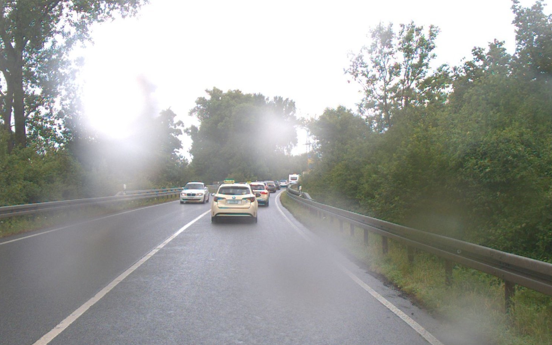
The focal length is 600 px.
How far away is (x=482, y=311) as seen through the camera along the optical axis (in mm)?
6804

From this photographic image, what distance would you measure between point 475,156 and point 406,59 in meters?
25.3

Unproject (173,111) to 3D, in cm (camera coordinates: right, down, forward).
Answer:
(-1035, -587, 6091)

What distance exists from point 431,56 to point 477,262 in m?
30.9

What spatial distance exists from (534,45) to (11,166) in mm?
18375

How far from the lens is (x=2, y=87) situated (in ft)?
154

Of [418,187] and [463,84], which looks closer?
[418,187]

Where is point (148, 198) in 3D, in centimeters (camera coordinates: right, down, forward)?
(-884, 174, 4150)

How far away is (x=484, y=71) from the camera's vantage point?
20.6m

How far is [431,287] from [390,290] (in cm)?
89

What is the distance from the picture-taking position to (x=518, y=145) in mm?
10126

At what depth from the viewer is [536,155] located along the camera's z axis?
10946 millimetres

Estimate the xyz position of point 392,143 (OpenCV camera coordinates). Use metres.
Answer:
(4.51, -1.09, 23.77)

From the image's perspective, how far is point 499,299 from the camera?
782 centimetres

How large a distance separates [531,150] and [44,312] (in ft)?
25.9

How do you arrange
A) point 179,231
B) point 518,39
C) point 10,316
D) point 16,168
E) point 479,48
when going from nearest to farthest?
point 10,316 → point 518,39 → point 179,231 → point 479,48 → point 16,168

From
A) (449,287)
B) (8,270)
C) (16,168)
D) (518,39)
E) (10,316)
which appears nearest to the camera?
(10,316)

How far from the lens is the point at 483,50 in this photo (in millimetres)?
21085

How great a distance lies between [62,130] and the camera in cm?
4905

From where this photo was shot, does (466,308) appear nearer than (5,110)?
Yes

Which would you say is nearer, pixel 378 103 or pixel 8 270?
pixel 8 270

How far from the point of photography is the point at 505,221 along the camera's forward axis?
32.4ft

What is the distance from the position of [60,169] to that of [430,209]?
22207 millimetres
